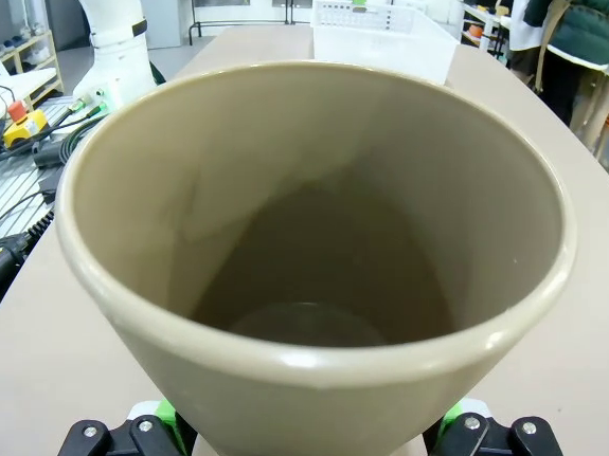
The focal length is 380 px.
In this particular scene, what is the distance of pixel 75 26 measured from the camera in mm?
3635

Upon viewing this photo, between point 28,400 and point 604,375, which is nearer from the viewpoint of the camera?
point 28,400

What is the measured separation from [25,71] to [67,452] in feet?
10.882

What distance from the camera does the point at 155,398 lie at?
0.586 ft

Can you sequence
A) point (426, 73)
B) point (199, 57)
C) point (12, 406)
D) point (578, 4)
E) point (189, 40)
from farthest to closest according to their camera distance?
1. point (189, 40)
2. point (578, 4)
3. point (199, 57)
4. point (426, 73)
5. point (12, 406)

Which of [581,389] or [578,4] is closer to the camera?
[581,389]

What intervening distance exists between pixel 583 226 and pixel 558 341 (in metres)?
0.152

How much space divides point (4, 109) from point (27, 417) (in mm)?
860

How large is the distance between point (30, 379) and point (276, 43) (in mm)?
653

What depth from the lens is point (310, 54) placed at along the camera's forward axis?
604mm

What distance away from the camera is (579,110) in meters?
1.639

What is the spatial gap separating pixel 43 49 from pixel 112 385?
10.631 feet

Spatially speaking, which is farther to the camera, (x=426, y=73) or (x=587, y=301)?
(x=426, y=73)

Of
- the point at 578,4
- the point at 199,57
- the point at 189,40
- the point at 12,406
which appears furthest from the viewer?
the point at 189,40

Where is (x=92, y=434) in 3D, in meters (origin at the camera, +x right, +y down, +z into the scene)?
(-0.054, 0.052, 0.078)

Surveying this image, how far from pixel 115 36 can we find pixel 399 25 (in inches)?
21.65

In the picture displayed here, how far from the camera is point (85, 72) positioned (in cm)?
290.7

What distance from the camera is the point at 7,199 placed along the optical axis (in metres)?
0.527

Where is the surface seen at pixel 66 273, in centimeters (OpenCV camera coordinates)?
(-17.1, 3.1, 23.8)

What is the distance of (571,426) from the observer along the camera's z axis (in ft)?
0.536

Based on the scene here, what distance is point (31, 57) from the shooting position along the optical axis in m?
2.237

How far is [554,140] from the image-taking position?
16.85 inches

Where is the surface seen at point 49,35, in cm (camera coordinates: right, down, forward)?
(-200.6, -155.0, 229.2)
